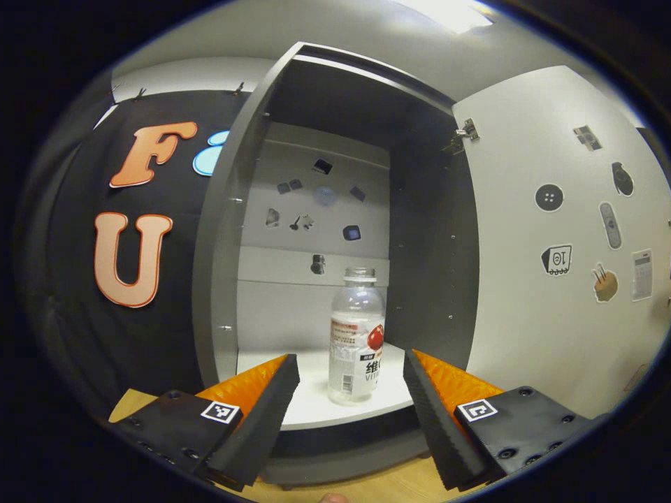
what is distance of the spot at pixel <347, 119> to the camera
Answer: Roughly 0.46 metres.
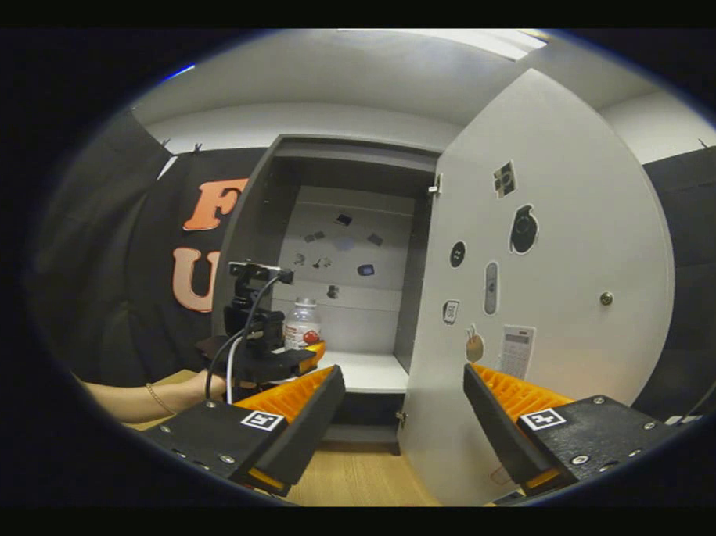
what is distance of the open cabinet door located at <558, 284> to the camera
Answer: Roughly 0.13 metres.
